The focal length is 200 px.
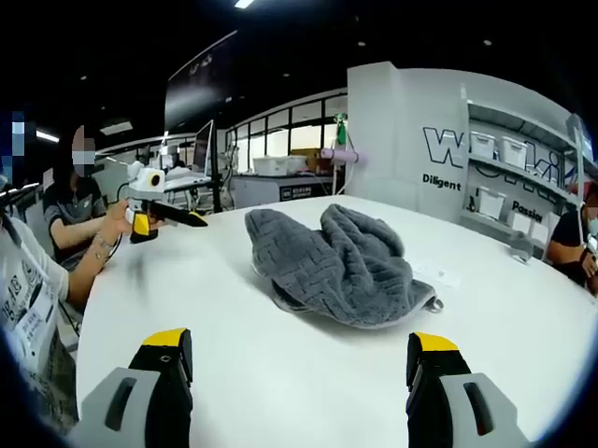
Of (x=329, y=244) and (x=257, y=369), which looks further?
(x=329, y=244)

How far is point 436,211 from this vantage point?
6.653 feet

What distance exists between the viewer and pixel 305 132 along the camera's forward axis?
3.888 m

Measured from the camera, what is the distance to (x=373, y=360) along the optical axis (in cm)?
17.0

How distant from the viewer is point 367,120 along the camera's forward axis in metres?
2.235

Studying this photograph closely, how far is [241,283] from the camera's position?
11.81 inches

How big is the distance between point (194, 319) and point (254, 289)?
102 millimetres

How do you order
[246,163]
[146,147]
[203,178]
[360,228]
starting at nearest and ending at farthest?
[360,228], [203,178], [146,147], [246,163]

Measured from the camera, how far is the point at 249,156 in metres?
5.615

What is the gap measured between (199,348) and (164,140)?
809.5 centimetres

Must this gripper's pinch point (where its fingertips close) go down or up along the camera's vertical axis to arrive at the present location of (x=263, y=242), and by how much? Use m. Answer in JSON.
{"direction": "up", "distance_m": 0.053}

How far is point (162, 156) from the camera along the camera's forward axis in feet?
17.056

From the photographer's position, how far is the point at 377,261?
263mm

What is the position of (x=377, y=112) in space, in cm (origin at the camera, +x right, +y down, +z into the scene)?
(104.1, -174.1, 210.9)

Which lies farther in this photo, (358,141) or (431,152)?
(358,141)

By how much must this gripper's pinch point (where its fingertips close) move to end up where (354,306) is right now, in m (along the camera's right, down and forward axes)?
(0.051, 0.020, 0.084)

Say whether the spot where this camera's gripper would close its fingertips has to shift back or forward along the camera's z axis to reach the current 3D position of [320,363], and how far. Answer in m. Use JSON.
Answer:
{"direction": "forward", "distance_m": 0.044}

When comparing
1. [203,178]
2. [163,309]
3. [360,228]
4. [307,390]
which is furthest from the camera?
[203,178]

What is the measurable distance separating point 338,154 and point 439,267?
6.800ft

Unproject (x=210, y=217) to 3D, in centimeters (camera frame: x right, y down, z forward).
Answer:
(-31.6, -8.0, 64.5)

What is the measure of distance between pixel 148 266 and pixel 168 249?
3.34 inches

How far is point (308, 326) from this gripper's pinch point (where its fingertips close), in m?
0.106

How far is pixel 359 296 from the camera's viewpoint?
220mm

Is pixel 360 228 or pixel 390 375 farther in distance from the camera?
pixel 360 228

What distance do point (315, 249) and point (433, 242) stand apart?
43.9 cm

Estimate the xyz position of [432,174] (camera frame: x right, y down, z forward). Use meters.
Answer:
(1.648, -0.834, 1.959)

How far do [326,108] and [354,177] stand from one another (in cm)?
193.0
